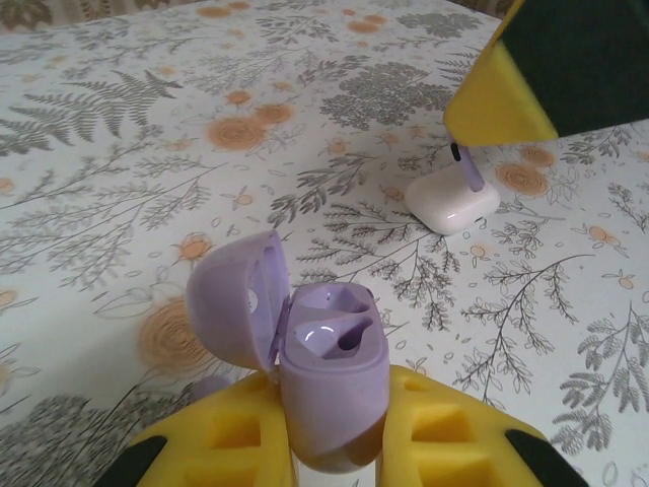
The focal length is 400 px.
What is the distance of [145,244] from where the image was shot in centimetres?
22.0

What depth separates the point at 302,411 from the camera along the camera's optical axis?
0.218ft

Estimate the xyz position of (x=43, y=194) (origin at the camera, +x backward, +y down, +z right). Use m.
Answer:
(-0.238, -0.030, -0.174)

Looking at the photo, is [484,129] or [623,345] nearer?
[484,129]

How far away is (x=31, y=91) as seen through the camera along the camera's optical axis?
1.036 ft

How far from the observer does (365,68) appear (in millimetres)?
408

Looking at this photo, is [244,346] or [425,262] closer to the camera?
[244,346]

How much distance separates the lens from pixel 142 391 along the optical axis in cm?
16.5

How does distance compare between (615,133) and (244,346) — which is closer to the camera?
(244,346)

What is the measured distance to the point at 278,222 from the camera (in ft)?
0.79

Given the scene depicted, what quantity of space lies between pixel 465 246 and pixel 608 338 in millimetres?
88

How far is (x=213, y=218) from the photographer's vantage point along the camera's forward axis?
23.9cm

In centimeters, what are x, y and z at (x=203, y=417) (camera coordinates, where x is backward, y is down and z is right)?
(-6.8, 3.0, -2.2)

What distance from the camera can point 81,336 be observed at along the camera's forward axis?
0.18m

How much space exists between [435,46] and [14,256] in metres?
0.46

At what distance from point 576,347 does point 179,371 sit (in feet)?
0.64

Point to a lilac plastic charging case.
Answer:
(330, 375)

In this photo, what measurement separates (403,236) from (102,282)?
0.17 metres
